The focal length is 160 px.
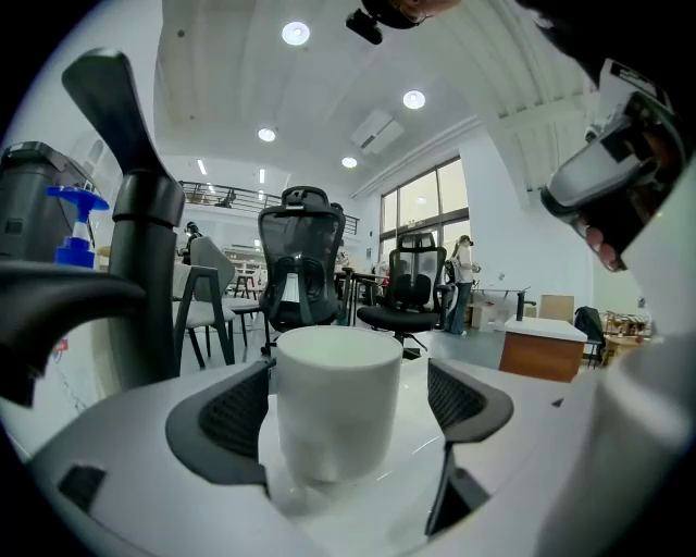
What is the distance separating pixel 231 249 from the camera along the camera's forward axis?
15.148 feet

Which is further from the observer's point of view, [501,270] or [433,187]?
[433,187]

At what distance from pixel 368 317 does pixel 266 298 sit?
625 millimetres

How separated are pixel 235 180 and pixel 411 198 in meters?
6.120

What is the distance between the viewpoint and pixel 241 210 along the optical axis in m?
4.572

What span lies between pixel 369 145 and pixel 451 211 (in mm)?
2970

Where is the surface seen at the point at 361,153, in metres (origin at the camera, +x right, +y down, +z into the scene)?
(0.400, -4.340, 4.851)

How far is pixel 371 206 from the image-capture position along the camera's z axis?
5.979 m

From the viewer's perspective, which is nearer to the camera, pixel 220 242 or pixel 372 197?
pixel 220 242

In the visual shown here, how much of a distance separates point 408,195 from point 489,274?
3.722m

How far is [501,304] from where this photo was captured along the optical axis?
2.228 m

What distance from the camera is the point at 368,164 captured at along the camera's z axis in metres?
5.109

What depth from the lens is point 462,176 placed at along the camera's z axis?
331.7cm

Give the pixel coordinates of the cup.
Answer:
(334, 369)

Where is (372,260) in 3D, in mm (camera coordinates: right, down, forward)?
(816, -692, 5892)

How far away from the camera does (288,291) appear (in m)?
0.856

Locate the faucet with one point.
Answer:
(141, 251)

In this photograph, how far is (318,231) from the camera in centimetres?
86.5
